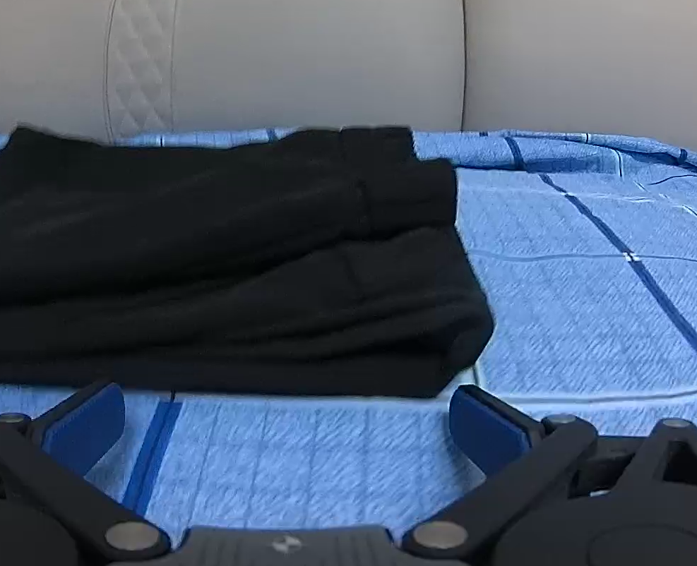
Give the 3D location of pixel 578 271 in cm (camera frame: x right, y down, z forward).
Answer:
(11.3, -0.5, 24.0)

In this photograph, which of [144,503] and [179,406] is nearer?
[144,503]

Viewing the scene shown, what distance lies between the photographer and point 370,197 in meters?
0.22

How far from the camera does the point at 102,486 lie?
0.447 feet

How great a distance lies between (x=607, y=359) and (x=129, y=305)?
0.597ft

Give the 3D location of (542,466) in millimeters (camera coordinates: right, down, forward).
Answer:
(31, 29, 76)

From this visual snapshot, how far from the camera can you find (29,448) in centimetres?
7.1

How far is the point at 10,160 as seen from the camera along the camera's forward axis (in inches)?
12.23

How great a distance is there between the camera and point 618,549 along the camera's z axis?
5.2 centimetres

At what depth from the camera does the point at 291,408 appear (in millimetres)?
164

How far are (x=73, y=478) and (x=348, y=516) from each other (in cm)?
8.5

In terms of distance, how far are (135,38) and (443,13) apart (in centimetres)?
32.6

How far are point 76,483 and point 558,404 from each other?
145mm

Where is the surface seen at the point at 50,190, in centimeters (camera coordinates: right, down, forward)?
(-19.2, -5.9, 29.7)

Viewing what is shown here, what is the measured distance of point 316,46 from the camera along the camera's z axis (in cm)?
48.0

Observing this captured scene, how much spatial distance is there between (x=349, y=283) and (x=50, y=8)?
0.57 m

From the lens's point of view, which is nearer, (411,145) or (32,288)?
(32,288)

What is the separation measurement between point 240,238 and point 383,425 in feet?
0.30

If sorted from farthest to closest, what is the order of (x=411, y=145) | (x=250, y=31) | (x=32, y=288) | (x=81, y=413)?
(x=250, y=31) → (x=411, y=145) → (x=32, y=288) → (x=81, y=413)

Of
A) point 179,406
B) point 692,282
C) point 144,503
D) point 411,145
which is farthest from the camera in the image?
point 411,145

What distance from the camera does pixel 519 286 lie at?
0.754 feet

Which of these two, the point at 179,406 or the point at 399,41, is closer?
the point at 179,406

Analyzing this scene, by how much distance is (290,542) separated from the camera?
0.06 m
